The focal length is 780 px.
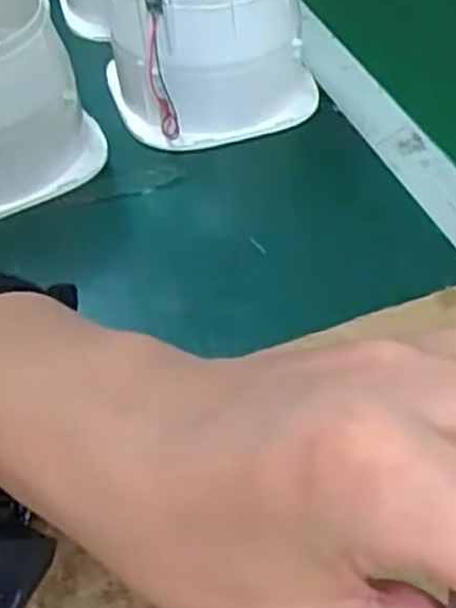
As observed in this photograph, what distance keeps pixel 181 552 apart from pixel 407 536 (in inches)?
2.15

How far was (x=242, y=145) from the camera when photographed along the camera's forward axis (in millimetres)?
511

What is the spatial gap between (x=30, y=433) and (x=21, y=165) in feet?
0.945

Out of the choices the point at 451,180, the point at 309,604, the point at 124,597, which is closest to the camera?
the point at 309,604

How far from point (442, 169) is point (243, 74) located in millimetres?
142

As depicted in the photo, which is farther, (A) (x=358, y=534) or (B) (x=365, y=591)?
(B) (x=365, y=591)

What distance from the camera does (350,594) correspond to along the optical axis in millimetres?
176

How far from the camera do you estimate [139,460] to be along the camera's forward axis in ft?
0.616

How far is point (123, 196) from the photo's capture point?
1.596ft

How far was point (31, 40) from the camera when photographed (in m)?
0.442

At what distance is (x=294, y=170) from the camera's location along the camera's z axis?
506mm

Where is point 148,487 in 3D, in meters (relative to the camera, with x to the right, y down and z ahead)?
(-0.018, 0.042, 0.182)

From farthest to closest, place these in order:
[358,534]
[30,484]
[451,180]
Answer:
[451,180] > [30,484] > [358,534]

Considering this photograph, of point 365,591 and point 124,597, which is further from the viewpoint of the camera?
point 124,597

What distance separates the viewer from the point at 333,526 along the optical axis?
6.02 inches

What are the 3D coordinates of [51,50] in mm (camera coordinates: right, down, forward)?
(-103, -149, 455)

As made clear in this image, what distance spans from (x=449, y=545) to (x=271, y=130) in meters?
0.416

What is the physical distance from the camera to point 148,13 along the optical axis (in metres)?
0.464

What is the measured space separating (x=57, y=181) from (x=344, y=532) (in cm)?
37.6

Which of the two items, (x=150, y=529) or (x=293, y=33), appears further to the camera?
(x=293, y=33)

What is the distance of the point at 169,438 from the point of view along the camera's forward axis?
7.37 inches

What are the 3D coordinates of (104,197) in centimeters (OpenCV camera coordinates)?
(-7.7, -6.7, 48.8)

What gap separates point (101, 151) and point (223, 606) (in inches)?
15.07
